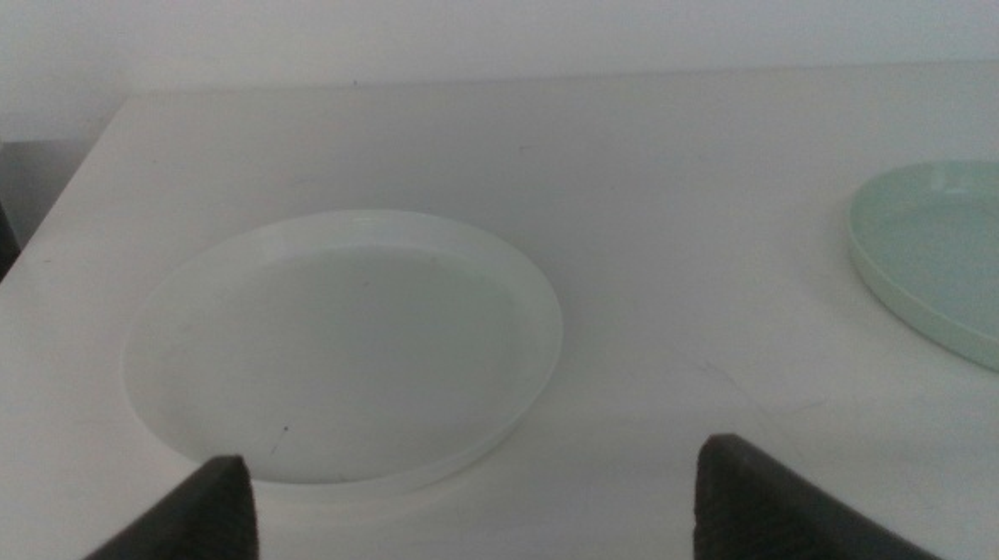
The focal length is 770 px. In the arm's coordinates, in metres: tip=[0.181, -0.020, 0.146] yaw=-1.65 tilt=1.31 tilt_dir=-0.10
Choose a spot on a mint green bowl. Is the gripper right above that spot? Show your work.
Mint green bowl: at (925, 208)
Where the gripper would land: below the picture
Offset right in the picture: about 0.269 m
Offset up in the picture: about 0.304 m
Picture right, in the arm's axes = (cos(yaw), sin(yaw)) = (cos(-1.65), sin(-1.65)) = (-0.079, -0.997)
Picture up, in the arm's axes = (-sin(yaw), cos(yaw)) = (0.997, -0.079)
Move = offset right * picture right + offset up * picture up = 0.269 * (-0.079, -0.997) + 0.304 * (0.997, -0.079) = (0.282, -0.292) m
New position = tip + move = (0.181, -0.020) + (0.282, -0.292) = (0.463, -0.312) m
Distance to move = sqrt(0.282^2 + (-0.292)^2) = 0.406 m
Lined up (within 0.02 m)? 0.406 >= 0.02, so no
